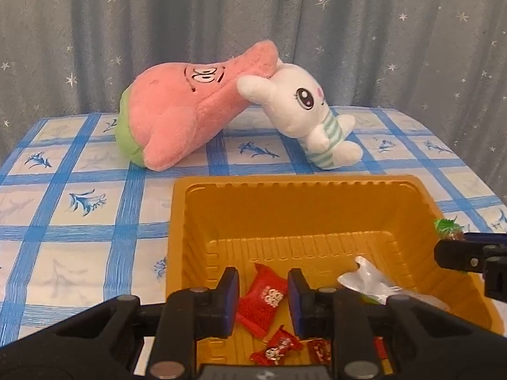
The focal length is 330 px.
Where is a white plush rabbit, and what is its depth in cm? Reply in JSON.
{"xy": [292, 100], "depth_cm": 38.7}
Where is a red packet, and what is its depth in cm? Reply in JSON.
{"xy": [257, 307], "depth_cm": 27.0}
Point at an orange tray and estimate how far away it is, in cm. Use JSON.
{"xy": [312, 224], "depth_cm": 35.7}
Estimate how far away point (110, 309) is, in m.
0.09
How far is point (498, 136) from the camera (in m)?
0.91
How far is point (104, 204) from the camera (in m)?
0.37
